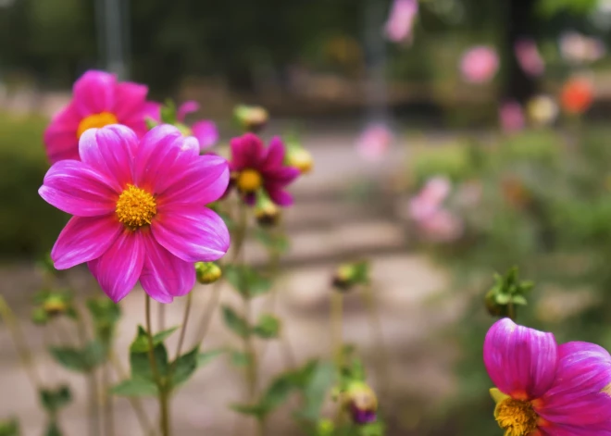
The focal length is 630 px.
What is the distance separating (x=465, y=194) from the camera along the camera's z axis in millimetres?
1643

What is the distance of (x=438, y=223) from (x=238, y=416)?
86cm

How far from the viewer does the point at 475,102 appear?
12.8 ft

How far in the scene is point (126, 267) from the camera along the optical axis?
234 millimetres

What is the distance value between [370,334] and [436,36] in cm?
249

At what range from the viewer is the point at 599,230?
83 cm

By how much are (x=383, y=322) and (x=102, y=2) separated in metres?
2.50

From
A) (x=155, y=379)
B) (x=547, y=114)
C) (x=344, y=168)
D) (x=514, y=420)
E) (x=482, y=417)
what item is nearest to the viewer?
(x=514, y=420)

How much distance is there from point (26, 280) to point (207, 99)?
67.7 inches

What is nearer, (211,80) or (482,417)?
(482,417)

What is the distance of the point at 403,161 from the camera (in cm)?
299

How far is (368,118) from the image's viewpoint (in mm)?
3510

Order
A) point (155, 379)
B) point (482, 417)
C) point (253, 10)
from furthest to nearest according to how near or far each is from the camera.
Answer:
point (253, 10) → point (482, 417) → point (155, 379)

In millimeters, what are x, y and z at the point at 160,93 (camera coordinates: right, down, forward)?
(-769, -664, 3320)

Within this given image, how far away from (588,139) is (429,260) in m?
0.78

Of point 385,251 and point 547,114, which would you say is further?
point 385,251

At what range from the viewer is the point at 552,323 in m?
0.94

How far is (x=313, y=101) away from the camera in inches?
144

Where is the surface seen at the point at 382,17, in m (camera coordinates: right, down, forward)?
(0.40, -1.03, 3.21)

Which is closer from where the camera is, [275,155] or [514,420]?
[514,420]

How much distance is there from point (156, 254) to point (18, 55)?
130 inches

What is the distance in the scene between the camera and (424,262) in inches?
79.9

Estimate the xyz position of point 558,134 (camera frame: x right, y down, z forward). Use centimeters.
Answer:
(90, -30, 222)
